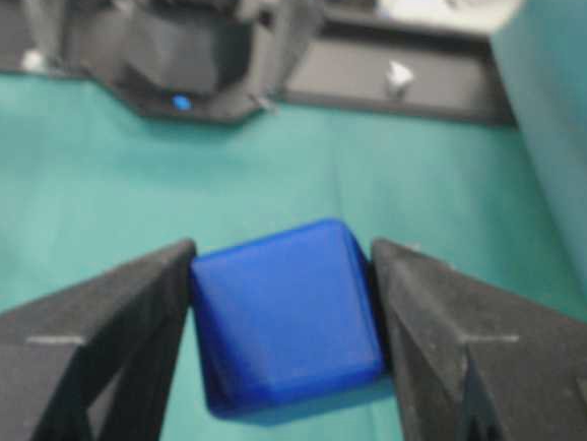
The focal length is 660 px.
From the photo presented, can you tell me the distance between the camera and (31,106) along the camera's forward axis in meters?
0.539

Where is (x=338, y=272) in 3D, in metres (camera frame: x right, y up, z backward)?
(0.009, -0.011, -0.135)

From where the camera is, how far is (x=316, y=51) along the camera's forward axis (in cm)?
64.4

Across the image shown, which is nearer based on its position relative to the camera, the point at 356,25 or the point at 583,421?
the point at 583,421

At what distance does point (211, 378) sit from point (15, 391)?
0.060m

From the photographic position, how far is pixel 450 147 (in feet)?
1.973

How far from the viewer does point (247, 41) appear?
553 mm

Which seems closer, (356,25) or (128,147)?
(128,147)

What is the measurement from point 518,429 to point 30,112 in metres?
0.527

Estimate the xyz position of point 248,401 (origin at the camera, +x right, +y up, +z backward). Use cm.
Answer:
(-0.9, -3.6, -13.2)

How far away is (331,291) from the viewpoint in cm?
13.4

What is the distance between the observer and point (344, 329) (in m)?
0.132

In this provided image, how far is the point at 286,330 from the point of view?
0.134 metres

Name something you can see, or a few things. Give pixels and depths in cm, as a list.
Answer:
- blue block (286,317): 13.4 cm

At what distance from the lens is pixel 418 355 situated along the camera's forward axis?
12.5 cm

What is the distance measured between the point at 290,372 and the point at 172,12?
430 mm

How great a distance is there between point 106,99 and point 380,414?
0.339 metres

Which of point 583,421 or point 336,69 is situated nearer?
point 583,421
